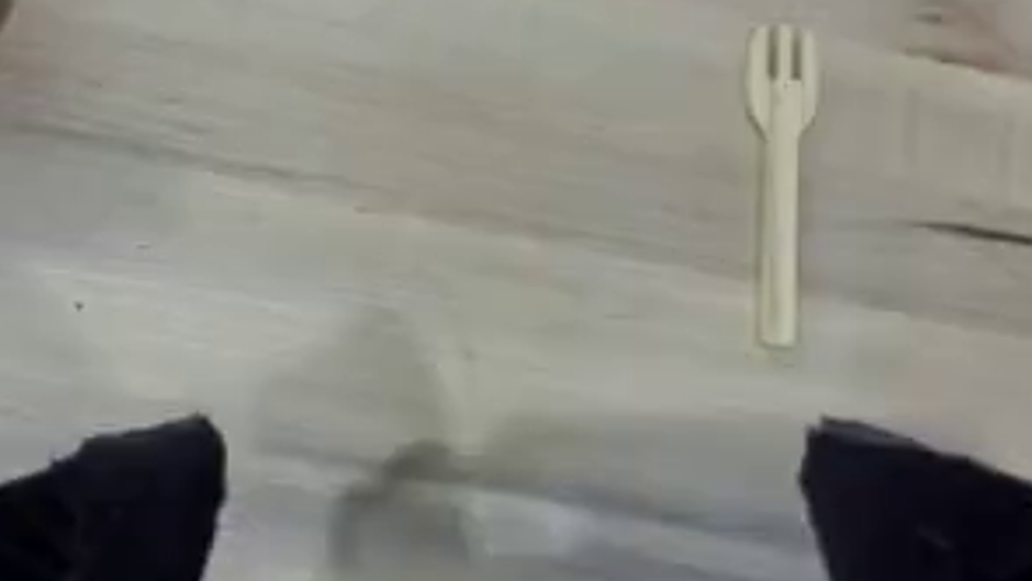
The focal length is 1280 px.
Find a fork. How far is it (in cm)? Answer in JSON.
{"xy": [785, 54], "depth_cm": 44.9}
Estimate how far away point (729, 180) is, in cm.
44.7
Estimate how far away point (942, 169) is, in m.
0.452
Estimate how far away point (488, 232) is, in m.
0.440
